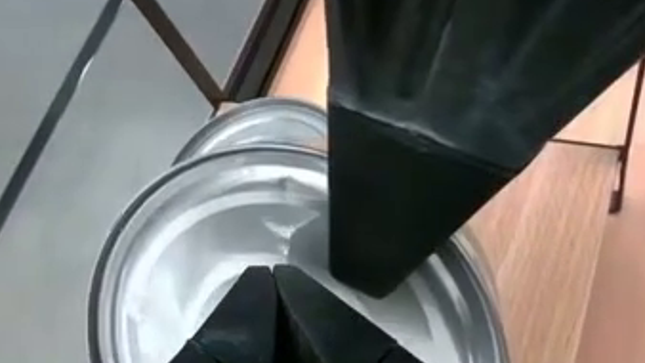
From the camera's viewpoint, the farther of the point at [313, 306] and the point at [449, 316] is the point at [449, 316].
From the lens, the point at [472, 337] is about 13 centimeters away.
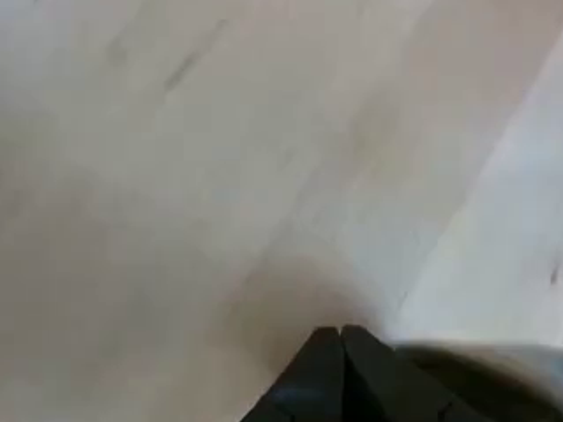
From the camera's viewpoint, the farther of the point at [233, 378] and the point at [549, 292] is the point at [549, 292].
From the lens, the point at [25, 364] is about 9 centimeters away.
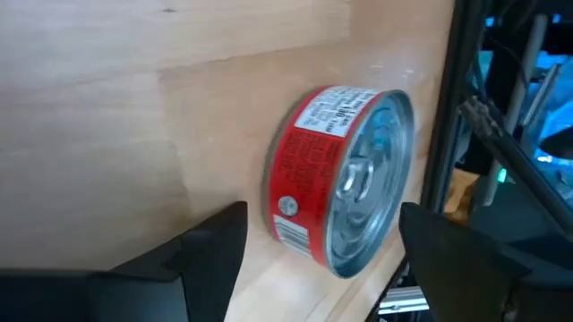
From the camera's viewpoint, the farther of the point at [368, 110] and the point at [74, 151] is the point at [368, 110].
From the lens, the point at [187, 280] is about 6 centimeters away.
